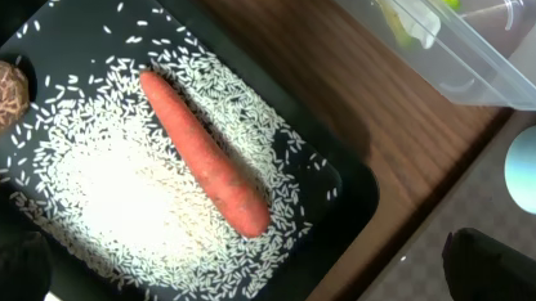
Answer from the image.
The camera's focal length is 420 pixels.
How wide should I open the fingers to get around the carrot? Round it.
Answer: 0.02 m
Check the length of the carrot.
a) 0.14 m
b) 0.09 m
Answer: a) 0.14 m
